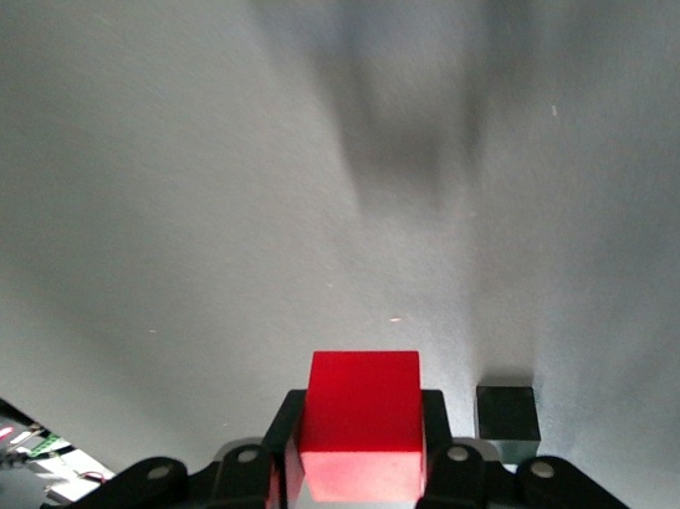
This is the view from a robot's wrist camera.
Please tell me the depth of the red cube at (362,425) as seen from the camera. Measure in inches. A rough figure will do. 6 inches
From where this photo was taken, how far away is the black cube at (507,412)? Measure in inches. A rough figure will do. 11 inches
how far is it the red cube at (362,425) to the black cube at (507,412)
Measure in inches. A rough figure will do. 7 inches
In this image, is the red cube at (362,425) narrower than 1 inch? no
